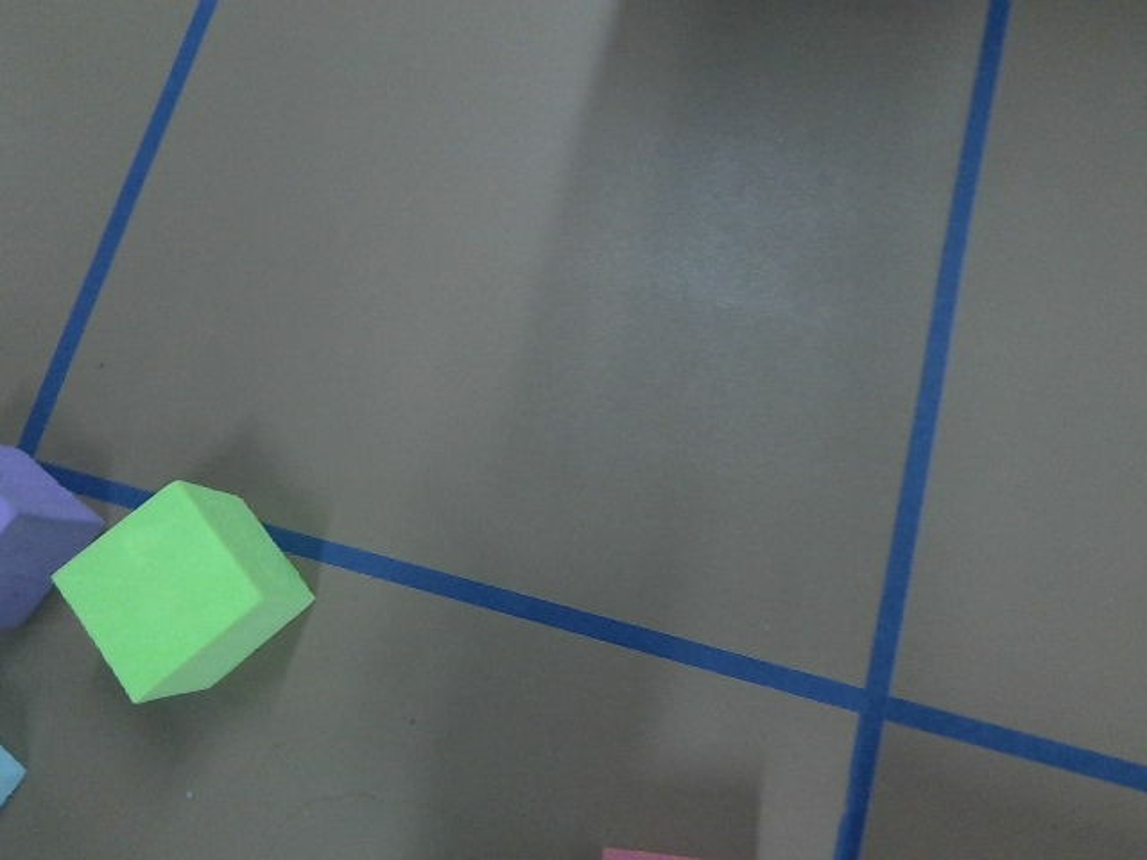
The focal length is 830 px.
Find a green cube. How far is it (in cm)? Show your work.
Pixel: (185, 586)
Opposite edges: (124, 518), (235, 663)
Span in pixels = √((235 − 124)² + (663 − 518)²) = 183 px
Physical span ≈ 7.6 cm
Depth = focal length × physical span / span in pixels = 830 × 7.6 / 183 = 34.5 cm
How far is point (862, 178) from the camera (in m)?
0.392
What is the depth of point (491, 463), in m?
0.377
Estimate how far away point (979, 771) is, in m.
0.338
